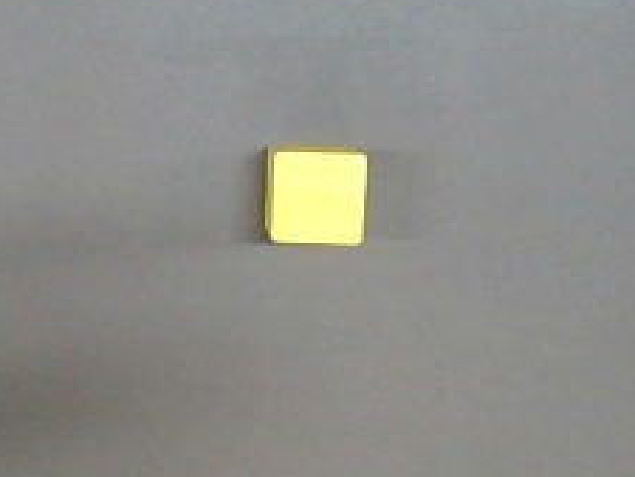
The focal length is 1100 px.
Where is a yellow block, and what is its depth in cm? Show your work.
Position in the image: (311, 182)
Edges: (266, 196), (365, 196)
Size in the image = 365 - 266 = 99 px
Physical size ≈ 5.3 cm
Depth = focal length · physical size / size in the image = 1100 · 5.3 / 99 = 58.9 cm
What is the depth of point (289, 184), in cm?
58.9
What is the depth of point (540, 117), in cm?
63.5
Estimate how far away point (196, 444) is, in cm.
66.5
